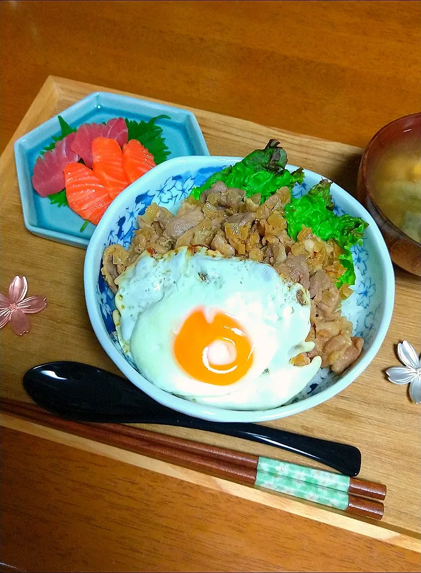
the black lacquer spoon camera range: 32.4 centimeters
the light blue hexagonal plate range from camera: 43.7 centimeters
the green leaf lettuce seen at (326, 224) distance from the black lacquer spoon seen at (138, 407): 14.0 centimeters
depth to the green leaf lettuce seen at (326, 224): 32.4 centimeters
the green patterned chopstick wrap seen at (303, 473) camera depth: 31.9 centimeters
